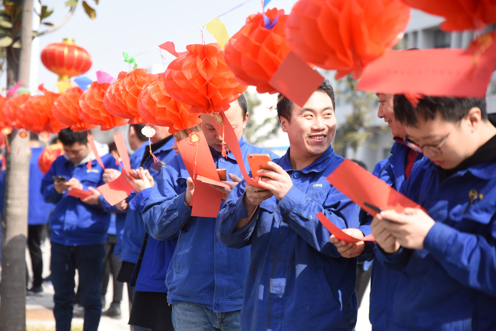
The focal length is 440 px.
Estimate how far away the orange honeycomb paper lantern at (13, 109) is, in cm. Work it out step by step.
Edges: (20, 93), (20, 128)
Actual size ≈ 32.4 cm
Apparent size = 128 − 93 = 35 px
Depth = focal length × actual size / apparent size = 440 × 32.4 / 35 = 407.3 cm
